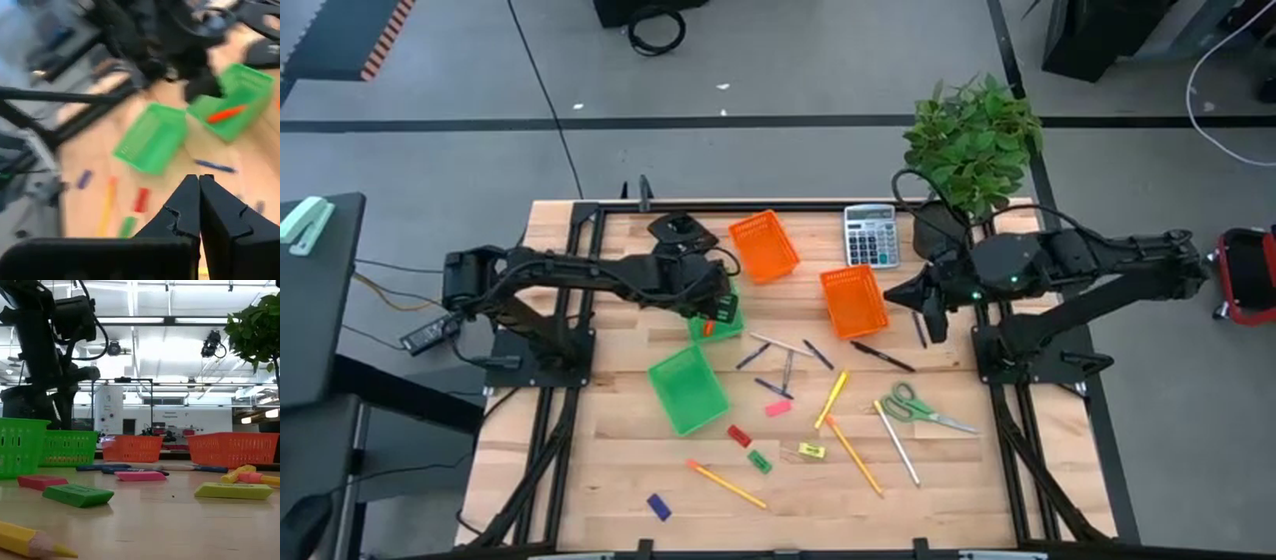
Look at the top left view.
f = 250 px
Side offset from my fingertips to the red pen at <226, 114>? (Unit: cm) Right 9.2 cm
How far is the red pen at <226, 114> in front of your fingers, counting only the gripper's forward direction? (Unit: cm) 41.8 cm
